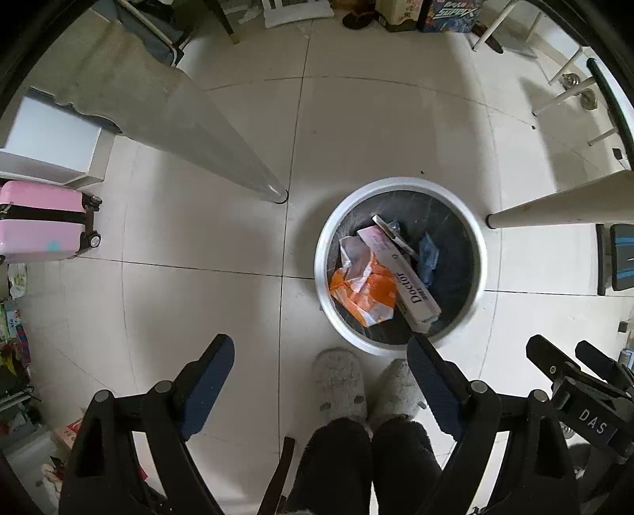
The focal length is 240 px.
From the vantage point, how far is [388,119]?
0.525 meters

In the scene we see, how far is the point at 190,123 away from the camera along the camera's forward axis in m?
0.167

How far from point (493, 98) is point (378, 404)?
986mm

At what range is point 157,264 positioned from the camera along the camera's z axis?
1.976 feet

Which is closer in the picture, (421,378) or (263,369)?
(421,378)

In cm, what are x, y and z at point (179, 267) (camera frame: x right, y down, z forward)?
(-39.0, -0.4, 59.5)

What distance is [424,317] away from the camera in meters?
0.306

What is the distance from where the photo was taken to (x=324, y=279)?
308 millimetres

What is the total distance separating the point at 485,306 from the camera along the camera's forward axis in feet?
1.737

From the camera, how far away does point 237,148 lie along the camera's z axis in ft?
0.856

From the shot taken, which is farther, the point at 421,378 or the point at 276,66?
the point at 276,66

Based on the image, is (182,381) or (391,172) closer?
(182,381)

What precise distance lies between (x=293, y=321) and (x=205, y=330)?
25.4cm

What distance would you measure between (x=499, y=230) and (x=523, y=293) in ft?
0.677

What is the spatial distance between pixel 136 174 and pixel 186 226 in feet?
1.071

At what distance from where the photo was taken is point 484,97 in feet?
1.595

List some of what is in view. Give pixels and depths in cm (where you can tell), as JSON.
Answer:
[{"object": "crumpled blue wrapper", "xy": [428, 253]}, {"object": "round white trash bin", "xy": [400, 186], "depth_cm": 30.0}, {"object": "orange-and-white plastic bag", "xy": [366, 293], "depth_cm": 30.2}, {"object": "pink suitcase", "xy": [43, 222]}]

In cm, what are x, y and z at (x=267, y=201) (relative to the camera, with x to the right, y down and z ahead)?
(-12.8, -16.4, 56.2)
